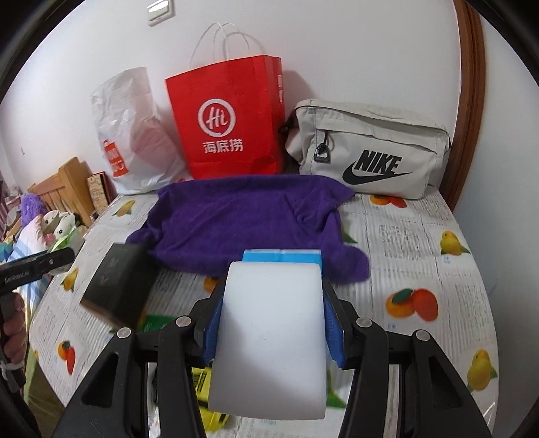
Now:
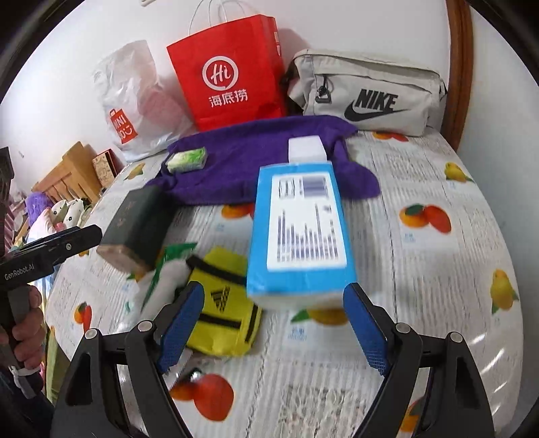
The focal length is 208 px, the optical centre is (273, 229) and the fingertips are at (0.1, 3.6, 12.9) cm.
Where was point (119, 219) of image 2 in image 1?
[102, 276]
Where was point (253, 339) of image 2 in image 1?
[226, 420]
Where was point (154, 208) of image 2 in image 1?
[137, 269]
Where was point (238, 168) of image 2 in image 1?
[226, 230]
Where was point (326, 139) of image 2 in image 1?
[320, 208]
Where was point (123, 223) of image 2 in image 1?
[105, 283]
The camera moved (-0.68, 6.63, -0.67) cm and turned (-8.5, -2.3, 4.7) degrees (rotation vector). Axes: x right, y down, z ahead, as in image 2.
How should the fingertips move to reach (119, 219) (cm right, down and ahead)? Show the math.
Match in image 1: (102, 276)
Lens distortion: too large to triangulate
Depth ≈ 23.7 cm
Right of the camera ≈ -22.0 cm
Down from the camera ≈ -1.4 cm
Offset = (right, down, depth) - fingertips = (-22.0, -1.4, 23.7) - (0.1, 3.6, 12.9) = (-22.1, -5.0, 10.8) cm
Between the fingers? no
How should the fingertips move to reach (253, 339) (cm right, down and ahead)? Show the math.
Match in image 1: (226, 420)
Lens distortion: too large to triangulate
Depth ≈ 17.2 cm
Right of the camera ≈ -1.9 cm
Down from the camera ≈ 10.2 cm
Offset = (right, down, depth) - fingertips = (-1.9, 10.2, 17.2) - (0.1, 3.6, 12.9) = (-2.0, 6.6, 4.3) cm
Between the fingers? no
